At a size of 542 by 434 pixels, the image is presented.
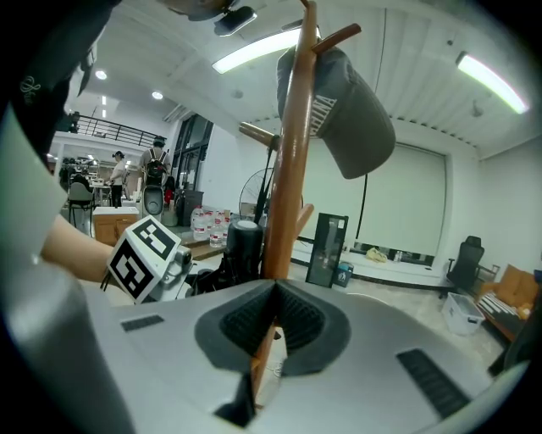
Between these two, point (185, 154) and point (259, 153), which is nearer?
point (259, 153)

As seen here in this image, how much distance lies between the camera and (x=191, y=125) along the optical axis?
4.535 meters

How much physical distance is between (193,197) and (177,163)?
3.909 metres

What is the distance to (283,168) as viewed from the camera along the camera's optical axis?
117mm

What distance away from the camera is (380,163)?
134 mm

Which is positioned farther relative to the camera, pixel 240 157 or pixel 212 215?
pixel 240 157

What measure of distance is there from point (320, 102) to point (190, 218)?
2975 millimetres

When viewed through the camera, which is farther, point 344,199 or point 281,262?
point 344,199

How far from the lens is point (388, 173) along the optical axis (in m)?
1.794

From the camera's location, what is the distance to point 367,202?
199.0 cm

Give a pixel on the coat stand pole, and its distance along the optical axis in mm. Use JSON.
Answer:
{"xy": [288, 169], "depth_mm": 116}

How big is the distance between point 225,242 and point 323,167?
2.474 m

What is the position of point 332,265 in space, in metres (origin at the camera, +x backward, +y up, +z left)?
(-1.576, -0.677, -0.768)

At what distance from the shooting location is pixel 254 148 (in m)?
2.756

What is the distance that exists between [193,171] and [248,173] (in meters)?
2.954

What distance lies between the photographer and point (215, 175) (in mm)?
3350

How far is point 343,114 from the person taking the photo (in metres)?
0.125

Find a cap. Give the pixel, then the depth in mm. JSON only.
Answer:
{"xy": [356, 119], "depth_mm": 122}

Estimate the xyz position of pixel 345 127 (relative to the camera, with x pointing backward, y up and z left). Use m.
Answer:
(-0.138, 0.118, -0.094)
